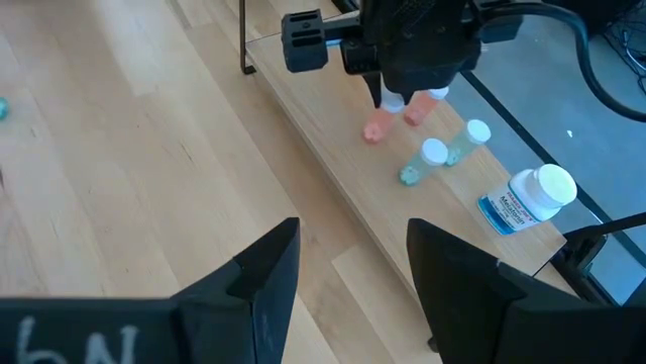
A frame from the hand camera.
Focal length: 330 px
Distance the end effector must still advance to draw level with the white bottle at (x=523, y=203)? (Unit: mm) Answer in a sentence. The approach-axis offset between the TCP and the white bottle at (x=523, y=203) is 189 mm.
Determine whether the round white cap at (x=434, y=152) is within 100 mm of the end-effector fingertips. no
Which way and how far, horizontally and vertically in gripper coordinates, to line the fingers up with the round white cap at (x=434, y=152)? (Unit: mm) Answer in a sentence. The in-plane displacement from the gripper axis to the round white cap at (x=434, y=152) amounts to 94 mm to the right and 28 mm down.
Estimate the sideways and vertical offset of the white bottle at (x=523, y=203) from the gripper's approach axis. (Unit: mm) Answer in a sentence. Aligning the claw with the white bottle at (x=523, y=203) in the end effector's frame takes 181 mm to the right and 75 mm down.
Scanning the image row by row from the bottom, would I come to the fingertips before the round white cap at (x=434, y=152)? Yes.
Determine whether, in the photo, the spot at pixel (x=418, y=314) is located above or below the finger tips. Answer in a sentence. In the photo, the spot at pixel (x=418, y=314) is below the finger tips.
